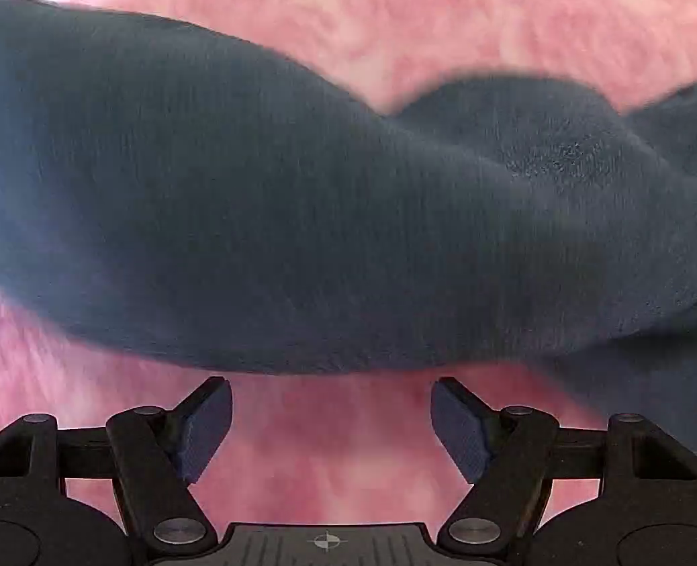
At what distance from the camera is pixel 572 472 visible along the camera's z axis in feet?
0.275

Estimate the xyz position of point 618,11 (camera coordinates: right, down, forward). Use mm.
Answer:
(185, -180, 269)

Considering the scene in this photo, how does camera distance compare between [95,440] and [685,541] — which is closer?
[685,541]

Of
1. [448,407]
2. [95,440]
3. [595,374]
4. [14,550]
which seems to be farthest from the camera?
[595,374]

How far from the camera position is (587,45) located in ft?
0.856

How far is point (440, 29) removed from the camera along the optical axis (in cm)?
27.5

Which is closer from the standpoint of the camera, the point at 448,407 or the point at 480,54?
the point at 448,407

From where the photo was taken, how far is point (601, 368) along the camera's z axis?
190 mm

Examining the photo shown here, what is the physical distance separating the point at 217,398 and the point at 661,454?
97 millimetres

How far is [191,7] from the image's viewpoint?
316 millimetres

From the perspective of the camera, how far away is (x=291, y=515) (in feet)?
0.671

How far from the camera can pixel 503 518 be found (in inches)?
2.48

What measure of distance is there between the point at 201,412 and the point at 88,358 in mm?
175

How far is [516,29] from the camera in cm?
27.0

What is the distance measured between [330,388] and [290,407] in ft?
0.065

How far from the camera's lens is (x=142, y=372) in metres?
0.235

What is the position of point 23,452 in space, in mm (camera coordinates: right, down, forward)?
(-58, 31, 74)

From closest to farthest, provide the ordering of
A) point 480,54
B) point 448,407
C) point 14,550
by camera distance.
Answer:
point 14,550 < point 448,407 < point 480,54

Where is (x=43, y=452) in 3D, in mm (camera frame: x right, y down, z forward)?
(-51, 29, 71)

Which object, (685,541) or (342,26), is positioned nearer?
(685,541)

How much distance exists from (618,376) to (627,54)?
20.3 centimetres

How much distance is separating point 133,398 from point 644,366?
0.782 ft

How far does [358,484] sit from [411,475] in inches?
0.90
